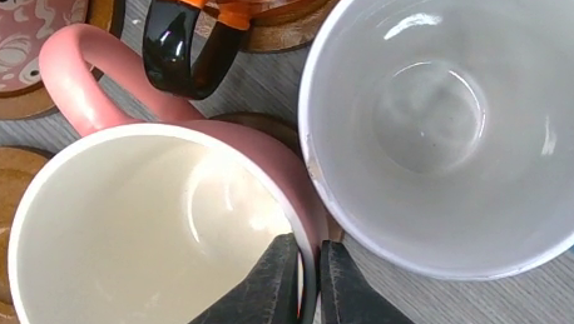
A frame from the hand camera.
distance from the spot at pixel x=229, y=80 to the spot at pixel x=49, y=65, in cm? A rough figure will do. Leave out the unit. 10
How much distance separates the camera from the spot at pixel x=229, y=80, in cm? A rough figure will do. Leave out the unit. 24
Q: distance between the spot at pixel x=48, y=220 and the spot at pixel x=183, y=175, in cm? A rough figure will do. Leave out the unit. 5
